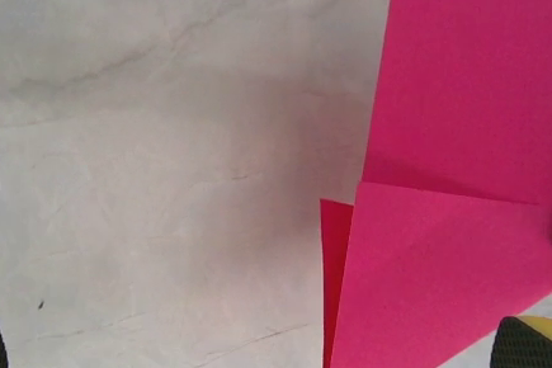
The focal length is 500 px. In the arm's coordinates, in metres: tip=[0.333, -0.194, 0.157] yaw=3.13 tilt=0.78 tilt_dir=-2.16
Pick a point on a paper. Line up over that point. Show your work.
Paper: pixel (513, 116)
Going straight down, the gripper lands at: (92, 291)
Offset right in the picture ≈ 0.123 m
Offset up in the picture ≈ 0.063 m
Picture right, in the arm's axes = (cos(yaw), sin(yaw)) = (cos(3.13), sin(3.13)) = (-1.000, 0.012)
Picture up, in the arm's axes = (-sin(yaw), cos(yaw)) = (-0.012, -1.000)
Move = offset right × picture right + offset up × picture up = 0.123 × (-1.000, 0.012) + 0.063 × (-0.012, -1.000) = (-0.124, -0.062) m
Target = tip + move = (0.333, -0.194) + (-0.124, -0.062) = (0.209, -0.256) m
Distance to move = √((-0.124)² + (-0.062)²) = 0.139 m
Lined up before the move (within 0.02 m)? 0.139 ≥ 0.02, so no
